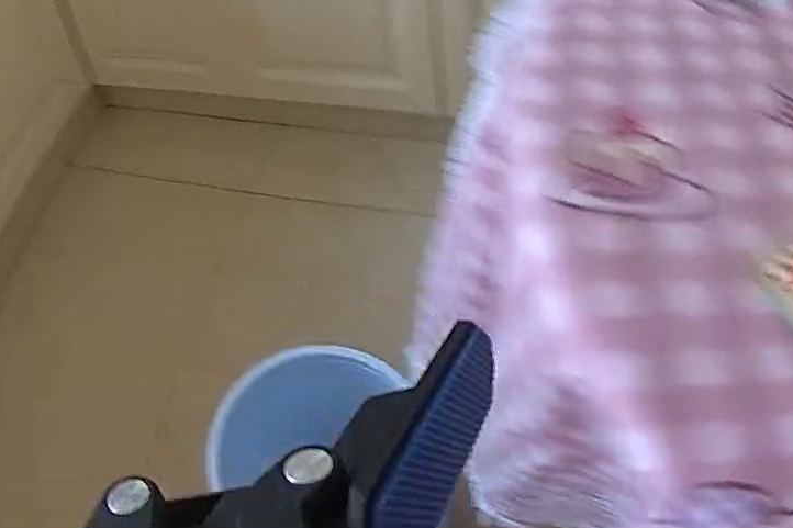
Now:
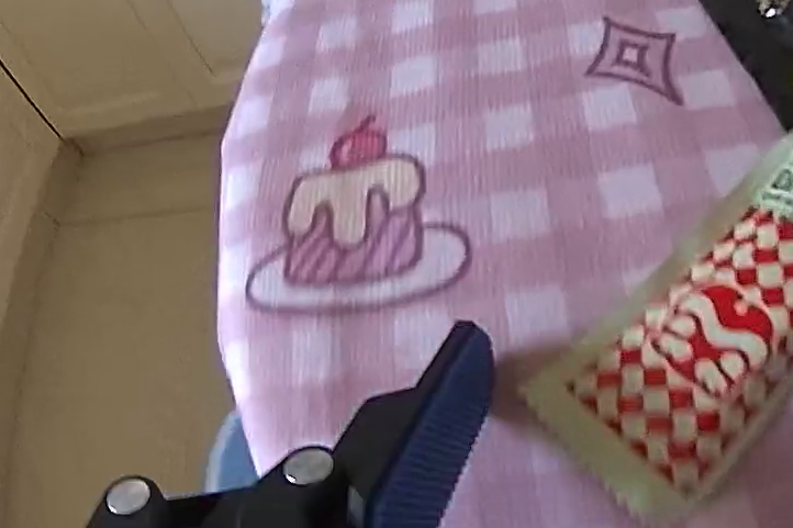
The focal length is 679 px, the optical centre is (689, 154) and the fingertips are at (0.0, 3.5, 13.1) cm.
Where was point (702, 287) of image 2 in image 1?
out of view
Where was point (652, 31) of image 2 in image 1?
out of view
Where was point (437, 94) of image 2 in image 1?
[674, 108]
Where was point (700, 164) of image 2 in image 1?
out of view
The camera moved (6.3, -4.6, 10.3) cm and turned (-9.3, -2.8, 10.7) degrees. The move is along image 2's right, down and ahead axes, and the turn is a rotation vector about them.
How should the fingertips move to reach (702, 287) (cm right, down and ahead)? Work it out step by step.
In image 1: out of view, so can't triangulate
Depth by eye ≈ 12.7 cm
Right of the camera = (x − centre x) × depth ÷ focal length = (702 − 689) × 12.7 ÷ 679 = 0.2 cm
Down from the camera = (y − centre y) × depth ÷ focal length = (287 − 154) × 12.7 ÷ 679 = 2.5 cm
Offset = (right, down, depth) − fingertips = (0.2, 2.5, 12.7) − (0.0, 3.5, 13.1) = (0.2, -1.0, -0.4) cm
Would the fingertips close on that exact spot? maybe
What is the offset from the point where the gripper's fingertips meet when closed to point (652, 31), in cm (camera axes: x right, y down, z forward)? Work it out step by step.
In image 1: out of view, so can't triangulate
Depth by eye ≈ 17.3 cm
Right of the camera = (x − centre x) × depth ÷ focal length = (652 − 689) × 17.3 ÷ 679 = -0.9 cm
Down from the camera = (y − centre y) × depth ÷ focal length = (31 − 154) × 17.3 ÷ 679 = -3.1 cm
Offset = (right, down, depth) − fingertips = (-0.9, -3.1, 17.3) − (0.0, 3.5, 13.1) = (-0.9, -6.6, 4.2) cm
Would the fingertips close on that exact spot? no
